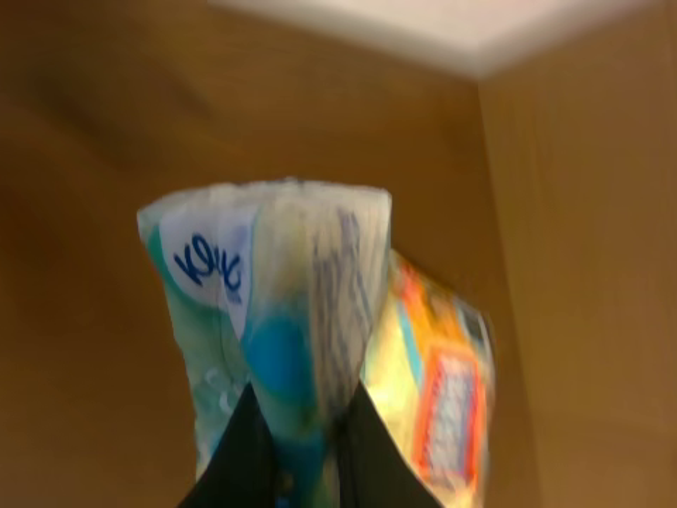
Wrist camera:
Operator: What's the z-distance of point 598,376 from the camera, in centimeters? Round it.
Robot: Approximately 50 cm.
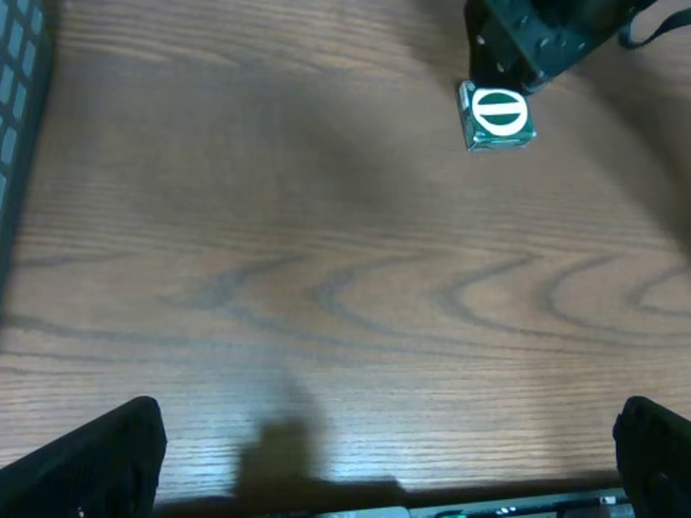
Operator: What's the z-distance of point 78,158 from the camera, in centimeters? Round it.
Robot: Approximately 41 cm.
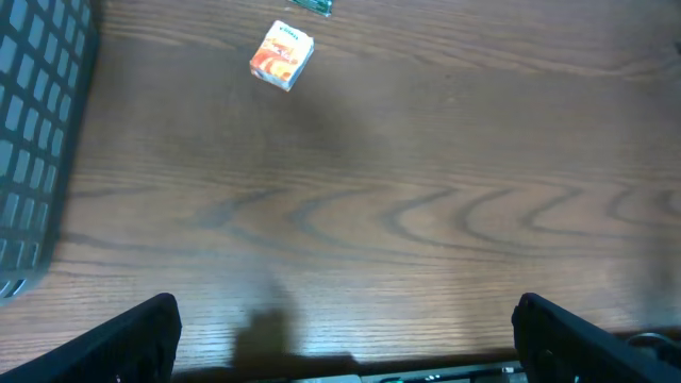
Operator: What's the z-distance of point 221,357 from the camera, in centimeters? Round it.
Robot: Approximately 36 cm.
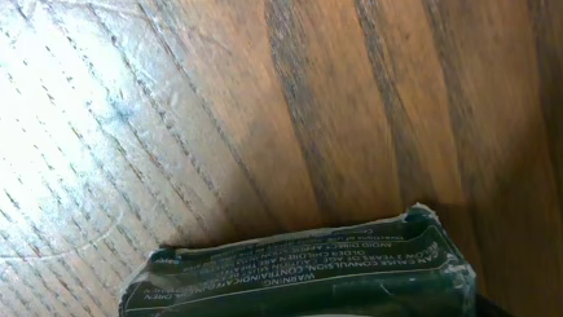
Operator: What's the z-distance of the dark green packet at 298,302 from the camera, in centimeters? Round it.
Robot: Approximately 7 cm.
